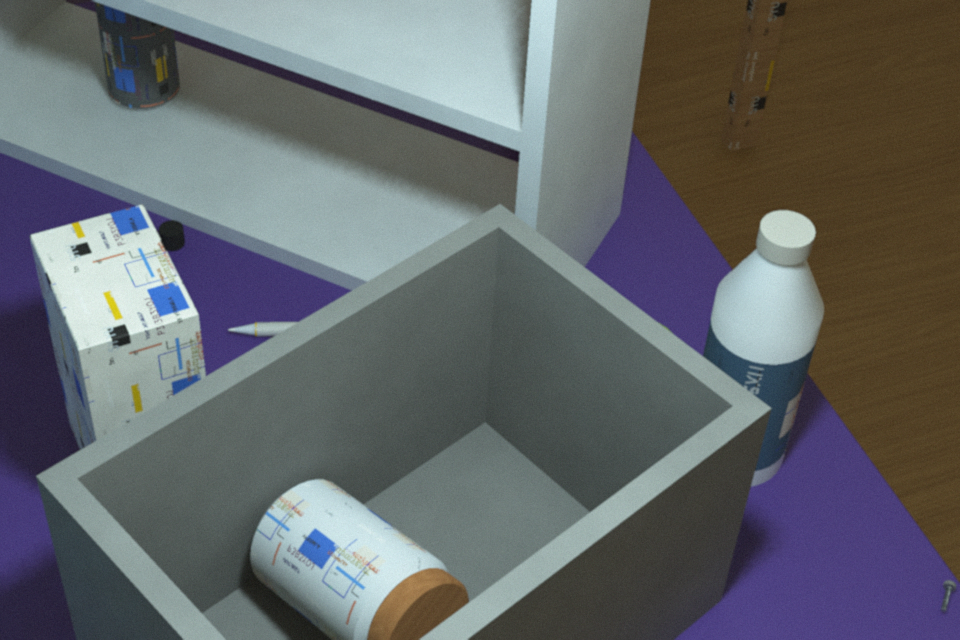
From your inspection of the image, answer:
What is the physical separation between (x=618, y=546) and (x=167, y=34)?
1.902 ft

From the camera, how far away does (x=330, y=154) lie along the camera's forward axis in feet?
3.838

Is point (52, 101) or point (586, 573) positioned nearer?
point (586, 573)

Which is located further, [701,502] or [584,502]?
[584,502]

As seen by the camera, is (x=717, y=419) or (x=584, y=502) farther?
(x=584, y=502)

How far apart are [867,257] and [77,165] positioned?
4.735ft

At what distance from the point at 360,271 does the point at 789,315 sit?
320mm

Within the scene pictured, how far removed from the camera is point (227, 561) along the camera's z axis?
0.894m

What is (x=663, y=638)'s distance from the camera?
897 mm

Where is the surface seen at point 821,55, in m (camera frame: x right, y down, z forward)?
(0.563, -0.436, 2.654)

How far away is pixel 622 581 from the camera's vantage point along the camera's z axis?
2.627ft

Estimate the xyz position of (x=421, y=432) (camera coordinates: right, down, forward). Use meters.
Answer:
(-0.035, 0.067, 0.964)

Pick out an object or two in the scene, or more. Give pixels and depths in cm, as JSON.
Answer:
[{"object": "jar", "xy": [350, 567], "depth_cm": 83.9}, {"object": "bottle", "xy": [769, 327], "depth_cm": 89.3}]

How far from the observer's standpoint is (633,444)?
0.896 meters

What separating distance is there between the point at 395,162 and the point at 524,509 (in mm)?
316

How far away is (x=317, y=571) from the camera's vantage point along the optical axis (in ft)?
2.782

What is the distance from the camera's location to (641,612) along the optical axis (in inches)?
33.33

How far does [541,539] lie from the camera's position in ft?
3.124
